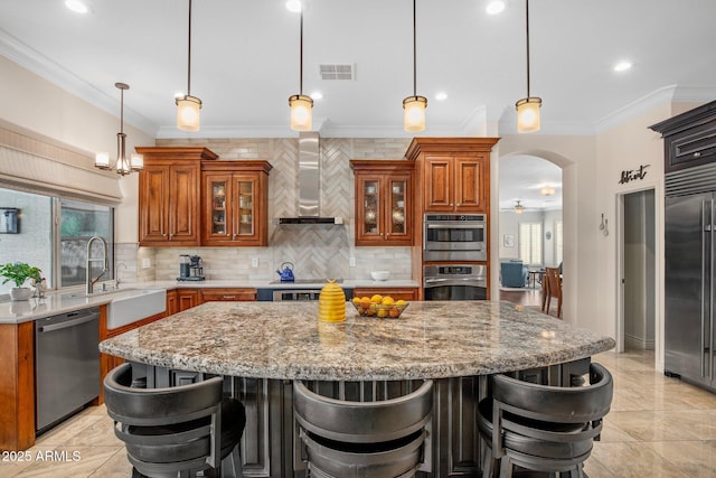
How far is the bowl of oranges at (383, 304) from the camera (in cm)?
222.5
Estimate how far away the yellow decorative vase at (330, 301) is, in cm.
211.1
